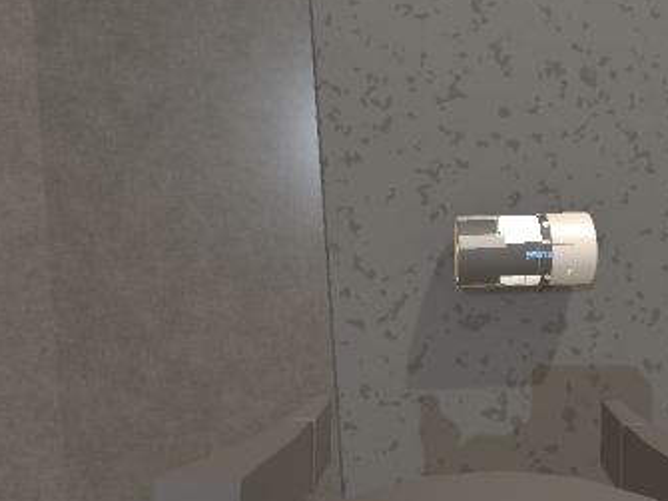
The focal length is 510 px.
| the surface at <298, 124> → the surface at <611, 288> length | 32.6 inches |
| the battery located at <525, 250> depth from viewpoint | 8.1 inches |
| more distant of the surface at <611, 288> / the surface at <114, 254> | The surface at <114, 254> |
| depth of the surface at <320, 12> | 9.9 inches |
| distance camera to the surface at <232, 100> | 39.9 inches |
